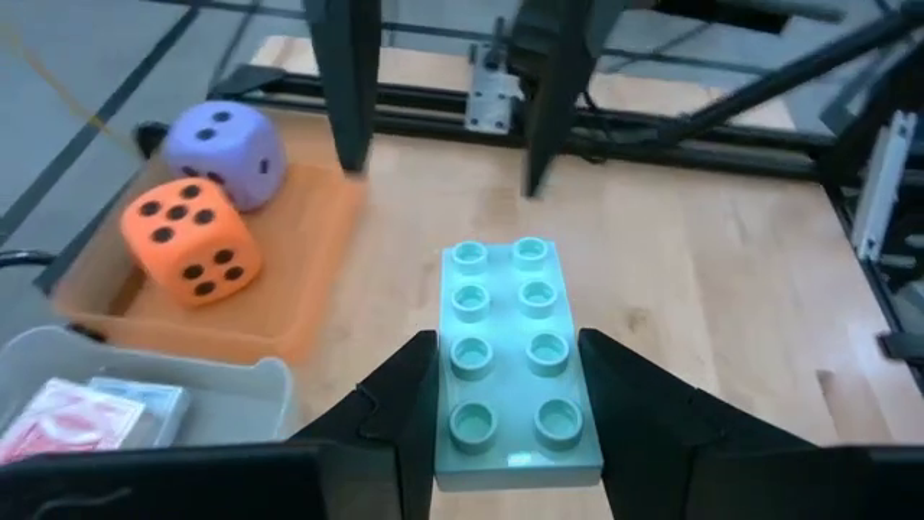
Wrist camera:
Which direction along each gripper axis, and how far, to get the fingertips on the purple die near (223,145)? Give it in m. left: 0.235 m, then up: 0.013 m, then forward: 0.342 m
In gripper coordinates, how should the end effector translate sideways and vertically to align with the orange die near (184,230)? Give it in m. left: 0.234 m, then down: 0.044 m
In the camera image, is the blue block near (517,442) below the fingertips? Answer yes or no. yes
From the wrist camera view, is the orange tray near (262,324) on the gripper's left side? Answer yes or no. yes
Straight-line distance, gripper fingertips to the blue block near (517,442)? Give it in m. about 0.025 m
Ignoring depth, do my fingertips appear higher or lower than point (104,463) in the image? higher
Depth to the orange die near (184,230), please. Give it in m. about 0.367 m
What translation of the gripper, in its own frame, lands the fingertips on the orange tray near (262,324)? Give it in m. left: 0.192 m, then down: 0.135 m, then forward: 0.273 m
